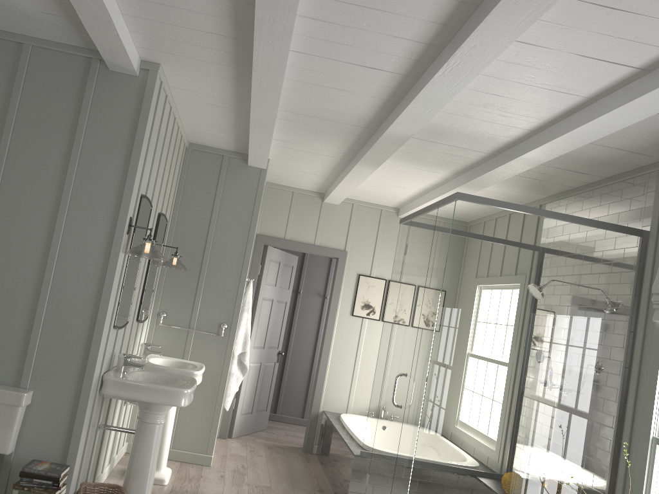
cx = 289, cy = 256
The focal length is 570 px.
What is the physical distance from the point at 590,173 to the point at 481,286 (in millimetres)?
1325

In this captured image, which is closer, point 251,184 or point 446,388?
point 446,388

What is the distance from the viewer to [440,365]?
332cm

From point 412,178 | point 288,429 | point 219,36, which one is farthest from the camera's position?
point 288,429

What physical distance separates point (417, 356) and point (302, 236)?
113 inches

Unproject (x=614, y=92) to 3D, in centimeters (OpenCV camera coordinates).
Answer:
(153, -77, 267)

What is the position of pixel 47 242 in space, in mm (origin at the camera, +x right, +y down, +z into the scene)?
(-1390, -75, 3271)

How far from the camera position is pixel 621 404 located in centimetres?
338

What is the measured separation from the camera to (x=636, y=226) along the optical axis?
357 centimetres

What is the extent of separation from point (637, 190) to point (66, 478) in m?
3.86

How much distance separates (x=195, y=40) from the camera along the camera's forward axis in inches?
117

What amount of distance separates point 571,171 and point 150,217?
297 centimetres

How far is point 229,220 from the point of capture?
5.13 m

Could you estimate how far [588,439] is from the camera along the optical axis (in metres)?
3.37

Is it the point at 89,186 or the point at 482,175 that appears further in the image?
the point at 482,175

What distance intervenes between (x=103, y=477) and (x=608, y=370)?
3.45 metres

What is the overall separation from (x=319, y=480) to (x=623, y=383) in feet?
9.13

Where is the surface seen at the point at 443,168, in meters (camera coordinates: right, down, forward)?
(1.21, -0.69, 4.45)

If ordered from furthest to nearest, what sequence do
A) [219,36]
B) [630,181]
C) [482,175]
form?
[482,175] → [630,181] → [219,36]

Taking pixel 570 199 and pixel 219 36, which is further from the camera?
pixel 570 199

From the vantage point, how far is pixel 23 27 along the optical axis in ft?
10.6

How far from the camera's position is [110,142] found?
3.34 meters

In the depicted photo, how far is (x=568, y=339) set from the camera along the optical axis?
11.1 feet
